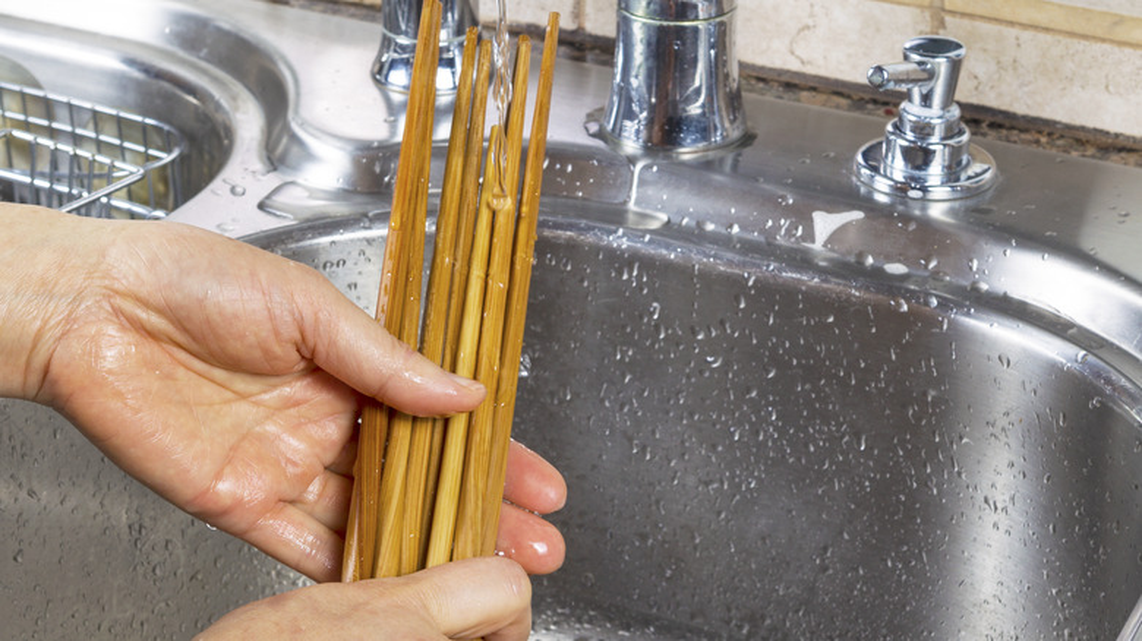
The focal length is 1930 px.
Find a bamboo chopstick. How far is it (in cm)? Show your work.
Pixel: (457, 325)
Endpoints: (413, 571), (488, 44)
Apparent size = √((488 − 413)² + (571 − 44)²) = 532 px
Real size ≈ 18.5 cm
Distance from the camera = focal length × real size ÷ apparent size = 1930 × 18.5 ÷ 532 = 67.1 cm
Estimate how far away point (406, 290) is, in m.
0.683
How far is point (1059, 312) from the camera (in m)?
0.773
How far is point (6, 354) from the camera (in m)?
0.698
